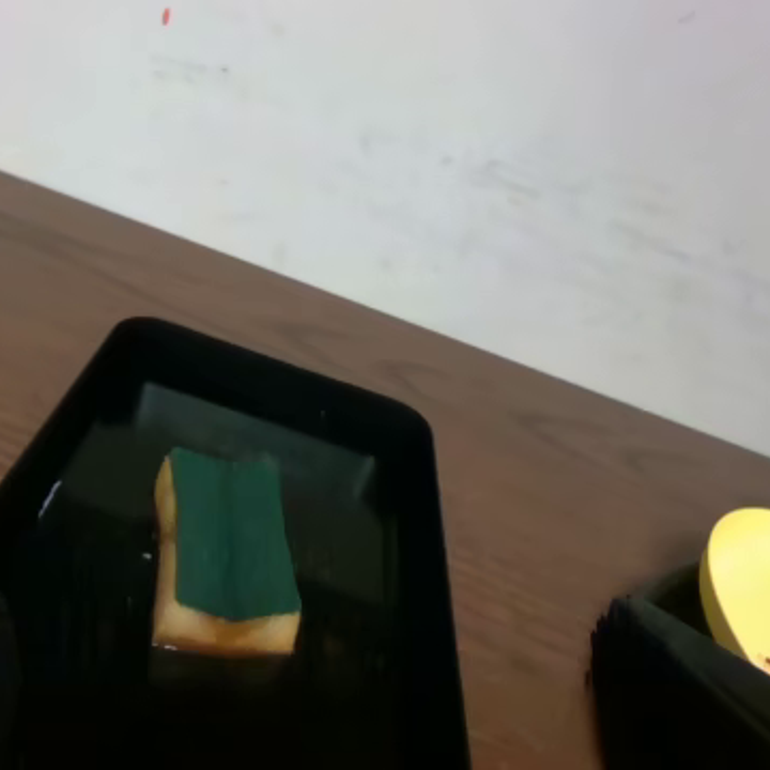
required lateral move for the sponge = left
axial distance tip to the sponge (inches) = 5.3
